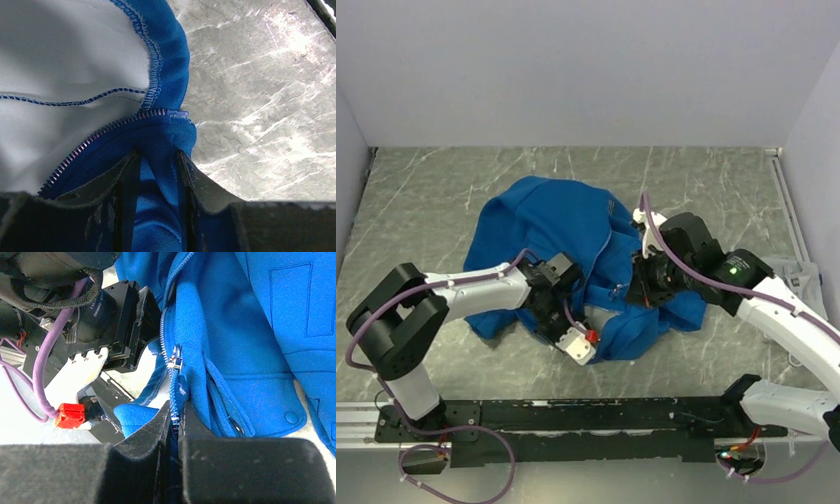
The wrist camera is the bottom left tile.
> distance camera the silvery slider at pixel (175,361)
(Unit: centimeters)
13.7 cm
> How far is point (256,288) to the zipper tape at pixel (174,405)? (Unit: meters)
0.139 m
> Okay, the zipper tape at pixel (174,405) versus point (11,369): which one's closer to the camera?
the zipper tape at pixel (174,405)
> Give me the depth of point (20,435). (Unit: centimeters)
54.5 cm
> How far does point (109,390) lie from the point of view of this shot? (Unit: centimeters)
40.3 cm
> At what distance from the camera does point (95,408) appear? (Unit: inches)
8.6 in
